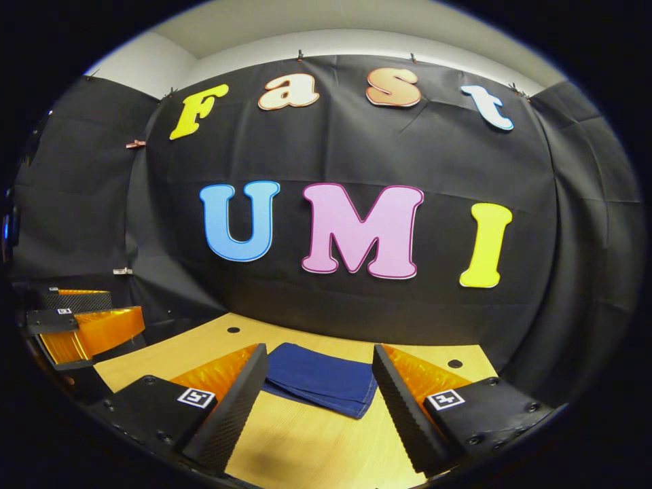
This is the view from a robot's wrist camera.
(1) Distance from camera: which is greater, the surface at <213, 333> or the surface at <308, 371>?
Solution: the surface at <213, 333>
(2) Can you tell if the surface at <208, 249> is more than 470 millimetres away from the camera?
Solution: yes
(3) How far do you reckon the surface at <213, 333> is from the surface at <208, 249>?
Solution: 391 millimetres
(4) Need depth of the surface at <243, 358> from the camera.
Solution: 113 millimetres
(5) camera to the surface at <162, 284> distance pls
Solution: 817 millimetres
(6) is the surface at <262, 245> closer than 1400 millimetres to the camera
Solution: yes
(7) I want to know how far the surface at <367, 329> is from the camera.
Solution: 735 millimetres
